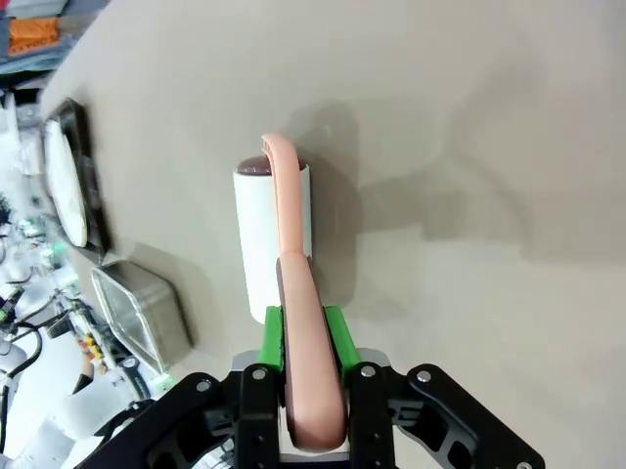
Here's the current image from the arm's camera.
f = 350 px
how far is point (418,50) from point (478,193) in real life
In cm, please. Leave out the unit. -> 7.7
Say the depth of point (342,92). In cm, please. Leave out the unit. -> 18.7
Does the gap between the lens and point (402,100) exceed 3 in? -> Yes.
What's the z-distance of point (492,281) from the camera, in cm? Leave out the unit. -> 17.1
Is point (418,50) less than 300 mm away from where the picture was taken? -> Yes.
